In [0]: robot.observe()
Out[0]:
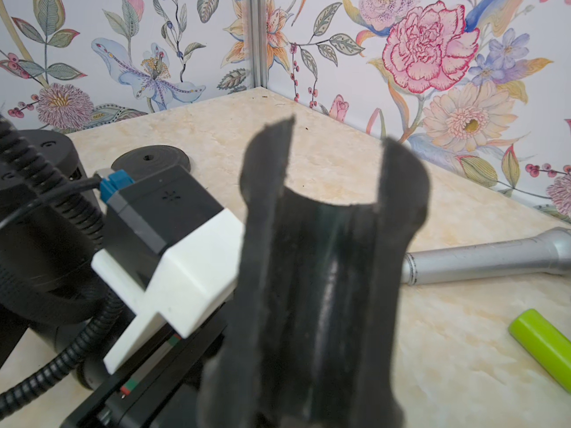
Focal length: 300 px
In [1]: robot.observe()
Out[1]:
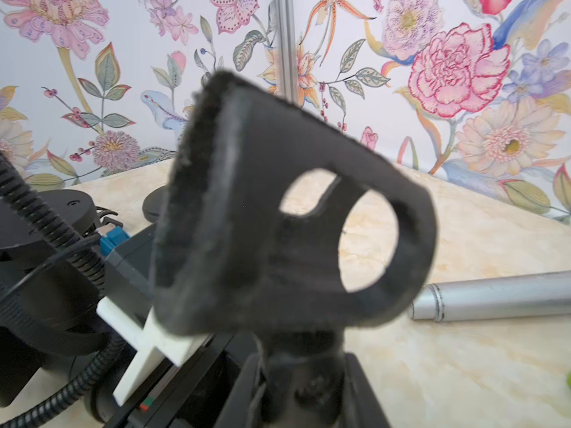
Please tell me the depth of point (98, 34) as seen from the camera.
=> About 22.7 in.
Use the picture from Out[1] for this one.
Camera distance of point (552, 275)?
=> About 10.0 in.
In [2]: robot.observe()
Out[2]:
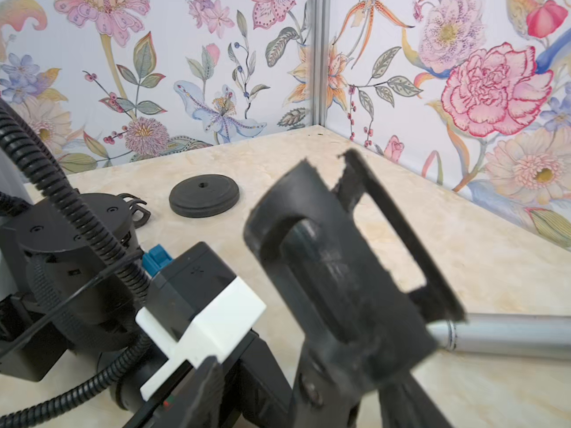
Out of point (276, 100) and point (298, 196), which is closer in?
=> Looks like point (298, 196).
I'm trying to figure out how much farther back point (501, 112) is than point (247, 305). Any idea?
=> Close to 11.8 in.
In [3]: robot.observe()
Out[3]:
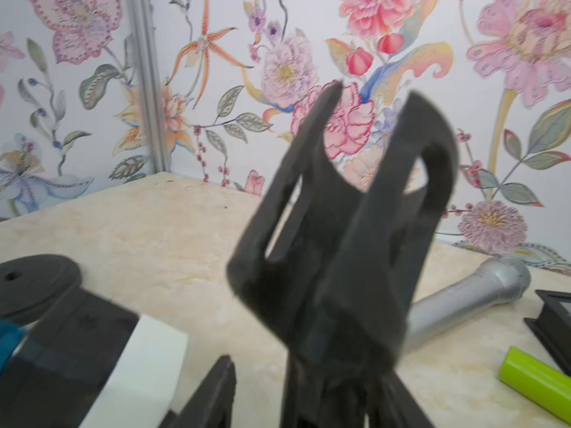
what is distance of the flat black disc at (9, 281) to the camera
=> Approximately 13.7 in.
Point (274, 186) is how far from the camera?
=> Its depth is about 2.8 in.
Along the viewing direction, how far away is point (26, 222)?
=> Looks like 20.1 in.
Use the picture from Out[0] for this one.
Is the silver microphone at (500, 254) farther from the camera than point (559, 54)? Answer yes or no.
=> No.
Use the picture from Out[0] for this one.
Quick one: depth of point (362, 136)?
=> Close to 22.7 in.
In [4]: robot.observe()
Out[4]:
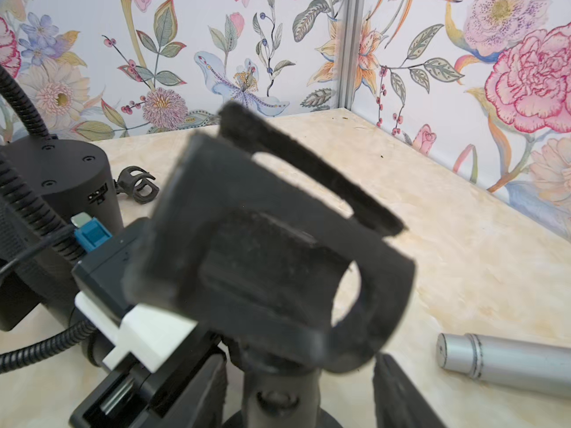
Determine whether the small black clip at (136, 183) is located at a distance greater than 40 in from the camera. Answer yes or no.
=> No.
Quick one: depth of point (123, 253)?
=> Approximately 4.9 in.
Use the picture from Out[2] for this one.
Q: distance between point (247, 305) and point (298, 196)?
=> My estimate is 3.4 in.
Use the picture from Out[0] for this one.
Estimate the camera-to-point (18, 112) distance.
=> The camera is 21.9 in from point (18, 112).
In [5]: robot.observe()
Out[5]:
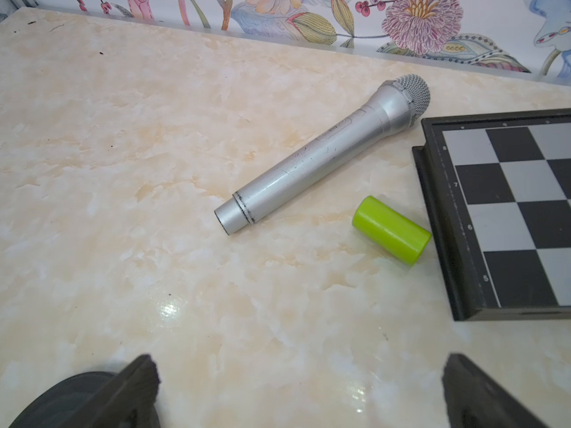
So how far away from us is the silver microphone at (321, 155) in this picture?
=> The camera is 10.8 in from the silver microphone at (321, 155).
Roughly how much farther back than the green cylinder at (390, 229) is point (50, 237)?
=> Point (50, 237) is 2.5 in farther back.
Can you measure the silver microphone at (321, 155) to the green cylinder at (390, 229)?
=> Around 3.5 in.
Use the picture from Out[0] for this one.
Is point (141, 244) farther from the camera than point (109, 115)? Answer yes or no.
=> No.
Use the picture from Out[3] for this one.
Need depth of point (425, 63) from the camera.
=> About 17.1 in.
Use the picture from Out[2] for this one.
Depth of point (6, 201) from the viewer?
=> It's about 7.3 in away.
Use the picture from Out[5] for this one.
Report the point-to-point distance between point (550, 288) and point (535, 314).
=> They're about 1.5 in apart.
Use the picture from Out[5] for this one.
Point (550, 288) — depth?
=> Roughly 7.6 in from the viewpoint.
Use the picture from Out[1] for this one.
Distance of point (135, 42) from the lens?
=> Close to 24.0 in.
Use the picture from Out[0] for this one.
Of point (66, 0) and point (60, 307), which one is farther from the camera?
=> Point (66, 0) is the more distant one.
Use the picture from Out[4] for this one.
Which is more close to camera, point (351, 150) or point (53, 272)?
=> Should be point (53, 272).
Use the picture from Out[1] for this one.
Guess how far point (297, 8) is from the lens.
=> 27.9 in.
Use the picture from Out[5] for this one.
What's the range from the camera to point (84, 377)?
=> I'd estimate 9.0 in.
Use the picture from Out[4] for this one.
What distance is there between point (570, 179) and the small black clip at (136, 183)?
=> Estimated: 23.7 in.
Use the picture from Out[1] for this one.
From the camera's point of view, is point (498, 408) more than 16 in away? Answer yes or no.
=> No.
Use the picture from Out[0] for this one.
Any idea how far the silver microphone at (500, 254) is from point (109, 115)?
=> It's about 28.9 in.
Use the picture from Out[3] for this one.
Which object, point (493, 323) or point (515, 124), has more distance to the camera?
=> point (515, 124)
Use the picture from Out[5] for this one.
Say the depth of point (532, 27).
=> Roughly 12.8 in.
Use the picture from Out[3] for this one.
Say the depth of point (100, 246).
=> The depth is 17.7 in.
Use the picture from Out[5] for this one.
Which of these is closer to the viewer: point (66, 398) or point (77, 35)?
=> The nearer one is point (66, 398).
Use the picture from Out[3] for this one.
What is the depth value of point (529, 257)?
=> Estimated at 17.9 in.
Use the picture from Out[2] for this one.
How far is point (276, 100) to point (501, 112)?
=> About 20.2 in.
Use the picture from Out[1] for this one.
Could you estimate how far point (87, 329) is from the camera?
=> Estimated at 6.9 in.
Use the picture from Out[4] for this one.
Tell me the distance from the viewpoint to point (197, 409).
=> 3.0 in.
